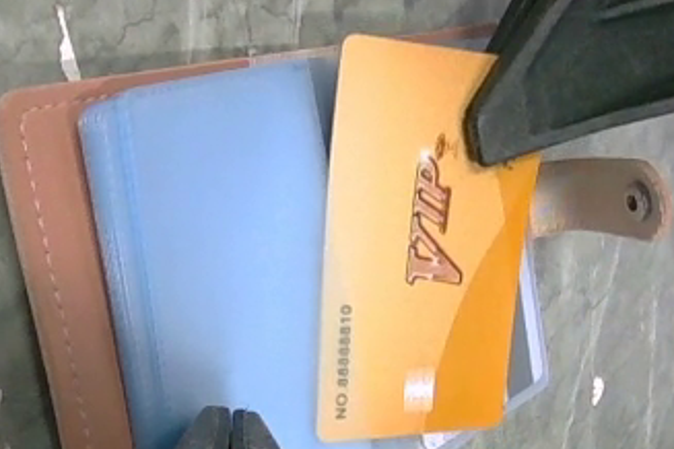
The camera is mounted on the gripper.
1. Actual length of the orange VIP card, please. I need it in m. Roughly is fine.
About 0.08 m.
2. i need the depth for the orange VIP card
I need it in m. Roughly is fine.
About 0.18 m.
